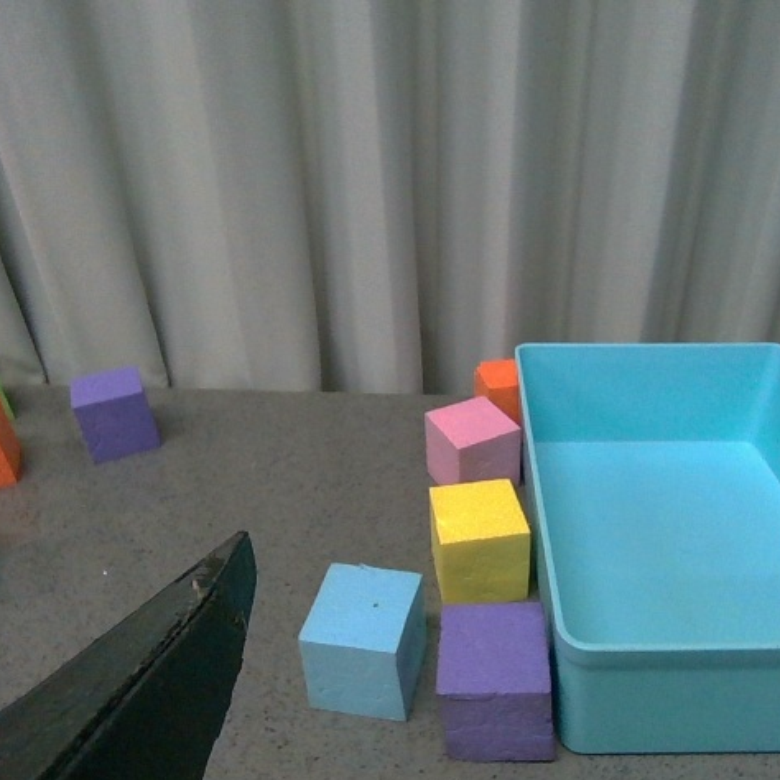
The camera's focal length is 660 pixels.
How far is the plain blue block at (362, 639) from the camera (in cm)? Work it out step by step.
Real span: about 8.4 cm
Endpoints: (351, 713), (373, 568)
Span in the image = sqrt((373 - 351)^2 + (713 - 568)^2) = 147 px
Depth = focal length * real span / span in the image = 660 * 8.4 / 147 = 37.7 cm
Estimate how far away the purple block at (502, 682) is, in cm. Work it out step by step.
Real span: about 5.9 cm
Endpoints: (436, 687), (549, 679)
Span in the image = sqrt((549 - 436)^2 + (687 - 679)^2) = 113 px
Depth = focal length * real span / span in the image = 660 * 5.9 / 113 = 34.5 cm
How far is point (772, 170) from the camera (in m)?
0.601
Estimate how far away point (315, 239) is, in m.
0.673
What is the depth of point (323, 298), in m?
0.705
